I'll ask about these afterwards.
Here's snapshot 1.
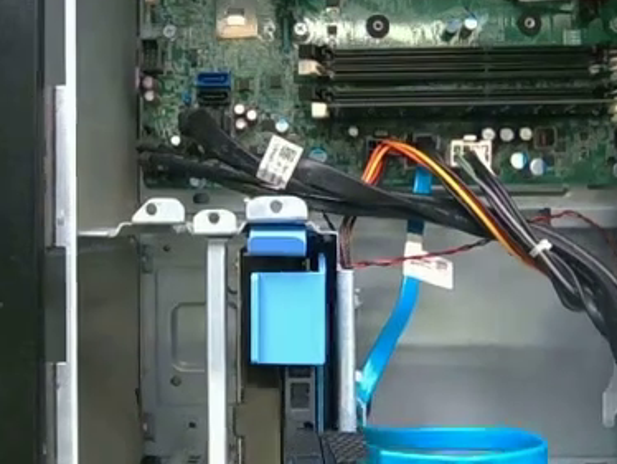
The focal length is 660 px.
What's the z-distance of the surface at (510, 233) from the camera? 27.0 centimetres
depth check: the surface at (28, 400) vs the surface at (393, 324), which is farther the surface at (393, 324)
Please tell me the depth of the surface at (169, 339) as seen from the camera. 34.2 centimetres
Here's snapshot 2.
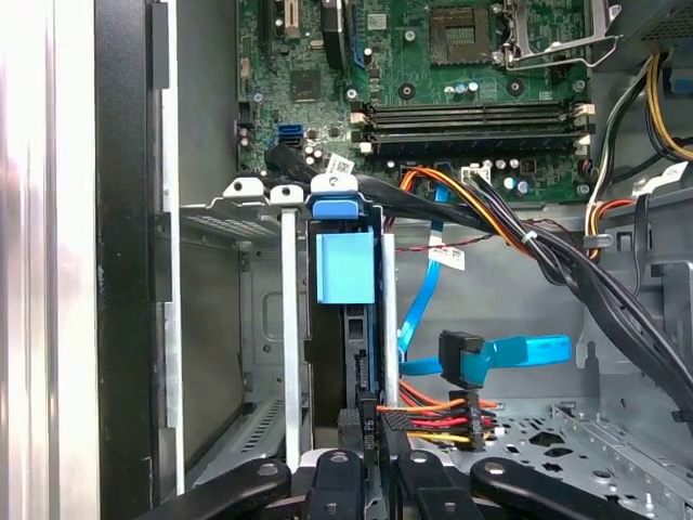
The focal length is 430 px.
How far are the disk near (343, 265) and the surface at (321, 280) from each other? 1.0 centimetres
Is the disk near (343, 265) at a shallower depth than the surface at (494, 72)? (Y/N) Y
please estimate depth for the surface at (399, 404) 16.6 centimetres
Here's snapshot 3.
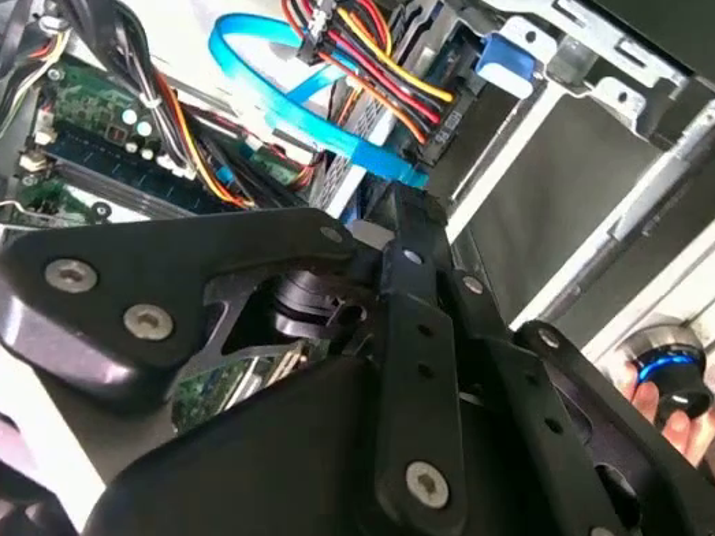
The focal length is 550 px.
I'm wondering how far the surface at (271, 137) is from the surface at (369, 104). 7.0 centimetres
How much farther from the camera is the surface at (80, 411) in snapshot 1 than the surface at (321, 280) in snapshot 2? 8.5 centimetres
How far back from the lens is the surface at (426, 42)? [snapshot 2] 30.0 centimetres
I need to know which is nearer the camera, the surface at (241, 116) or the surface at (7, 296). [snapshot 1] the surface at (7, 296)
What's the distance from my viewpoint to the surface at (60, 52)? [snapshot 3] 27.3 centimetres
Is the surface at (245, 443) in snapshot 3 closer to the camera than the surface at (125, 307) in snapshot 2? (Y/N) Y
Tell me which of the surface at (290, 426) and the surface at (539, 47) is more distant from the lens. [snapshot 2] the surface at (539, 47)
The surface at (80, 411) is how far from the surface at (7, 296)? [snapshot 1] 8.6 centimetres
